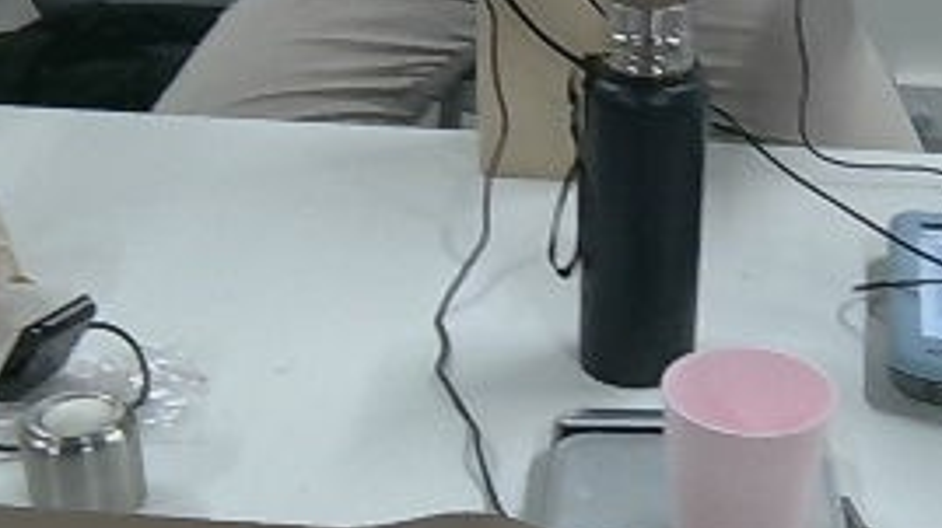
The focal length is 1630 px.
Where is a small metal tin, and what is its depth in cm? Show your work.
Position in the image: (82, 438)
Endpoints: (22, 451), (138, 451)
Size in the image = 138 - 22 = 116 px
Actual size ~ 5.4 cm
Distance from the camera = focal length * actual size / size in the image = 1630 * 5.4 / 116 = 75.9 cm
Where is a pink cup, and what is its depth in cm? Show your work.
Position in the image: (744, 410)
Endpoints: (667, 449), (824, 449)
Size in the image = 824 - 667 = 157 px
Actual size ~ 6.7 cm
Distance from the camera = focal length * actual size / size in the image = 1630 * 6.7 / 157 = 69.6 cm
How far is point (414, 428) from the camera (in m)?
0.90
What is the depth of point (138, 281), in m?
1.05
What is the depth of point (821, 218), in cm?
116.0
